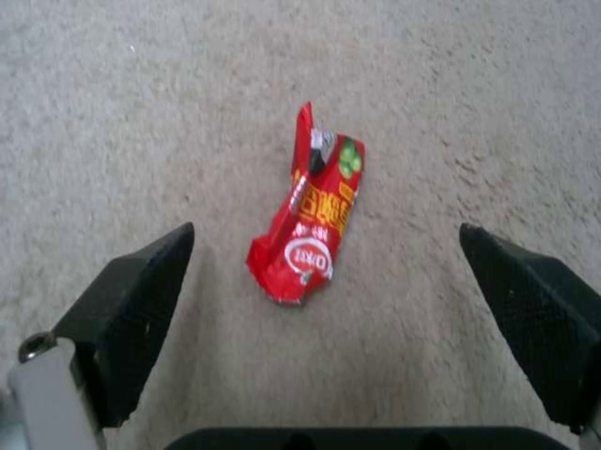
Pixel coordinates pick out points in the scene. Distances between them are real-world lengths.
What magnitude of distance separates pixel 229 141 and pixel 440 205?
4.58 inches

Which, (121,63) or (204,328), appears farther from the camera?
(121,63)

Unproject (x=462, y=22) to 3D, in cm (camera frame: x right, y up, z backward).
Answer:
(11.8, 11.1, -22.0)

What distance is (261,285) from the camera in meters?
0.128

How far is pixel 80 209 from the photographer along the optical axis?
0.134 meters

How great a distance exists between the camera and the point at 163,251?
0.097 meters

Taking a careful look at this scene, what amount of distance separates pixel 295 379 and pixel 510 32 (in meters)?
0.245

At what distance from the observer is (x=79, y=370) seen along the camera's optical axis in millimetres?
64

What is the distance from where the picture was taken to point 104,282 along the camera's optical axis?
81 mm

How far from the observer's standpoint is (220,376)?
0.122 m

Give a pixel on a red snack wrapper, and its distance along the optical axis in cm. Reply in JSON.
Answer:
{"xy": [311, 215], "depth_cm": 13.9}

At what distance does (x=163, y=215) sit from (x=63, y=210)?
0.136 ft

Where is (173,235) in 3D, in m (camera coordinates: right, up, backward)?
(-0.045, -0.003, -0.107)

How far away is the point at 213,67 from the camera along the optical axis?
0.171 m

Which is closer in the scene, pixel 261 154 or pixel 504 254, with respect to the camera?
pixel 504 254

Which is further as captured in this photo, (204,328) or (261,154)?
(261,154)

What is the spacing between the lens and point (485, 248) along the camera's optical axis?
106 mm

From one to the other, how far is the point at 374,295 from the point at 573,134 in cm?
17.4
